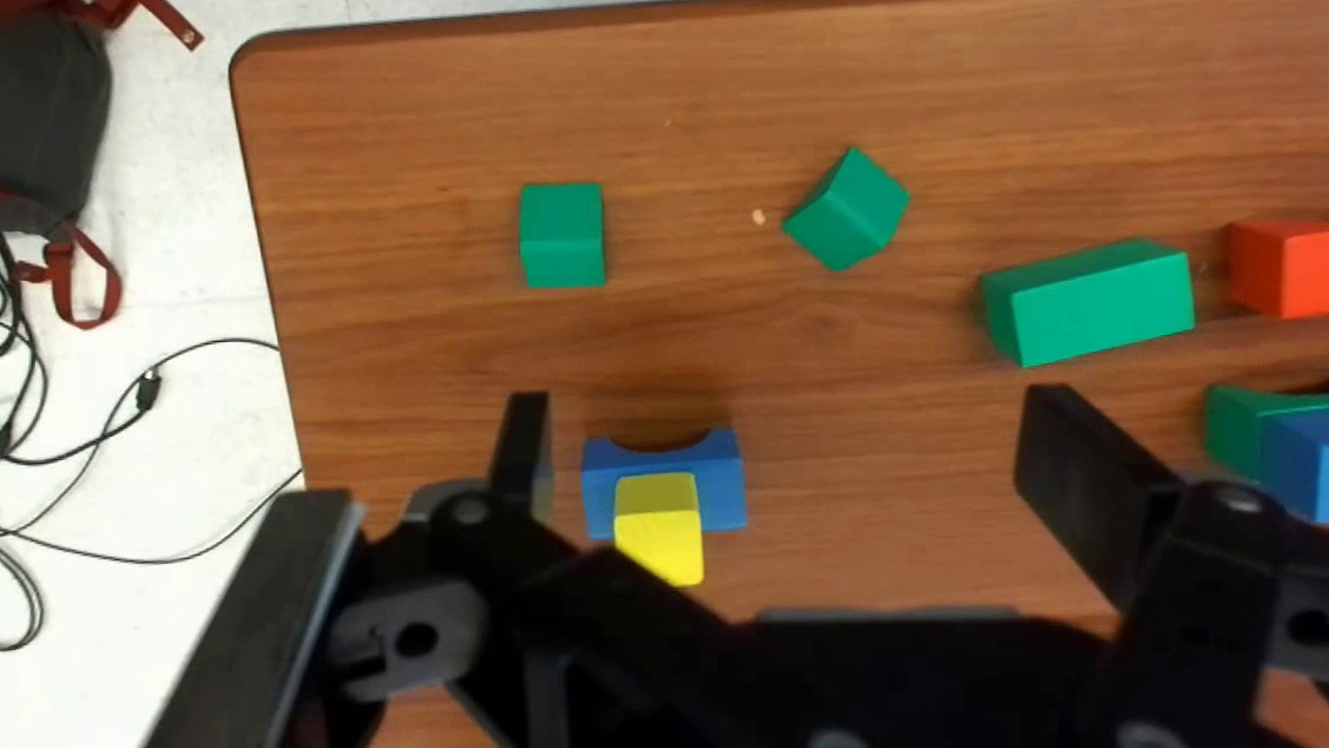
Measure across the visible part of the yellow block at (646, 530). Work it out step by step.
Actual size ~ 2.9 cm
Edge pixels: (614, 532), (700, 528)
Size in pixels = sqrt((700 - 614)**2 + (532 - 528)**2) = 86 px
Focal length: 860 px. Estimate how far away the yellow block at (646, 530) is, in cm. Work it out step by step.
Distance = focal length * actual size / size in pixels = 860 * 2.9 / 86 = 29.0 cm
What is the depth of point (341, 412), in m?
0.343
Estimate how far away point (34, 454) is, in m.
1.161
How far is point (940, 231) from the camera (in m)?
0.323
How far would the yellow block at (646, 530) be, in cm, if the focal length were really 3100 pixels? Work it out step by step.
Distance = focal length * actual size / size in pixels = 3100 * 2.9 / 86 = 104.5 cm
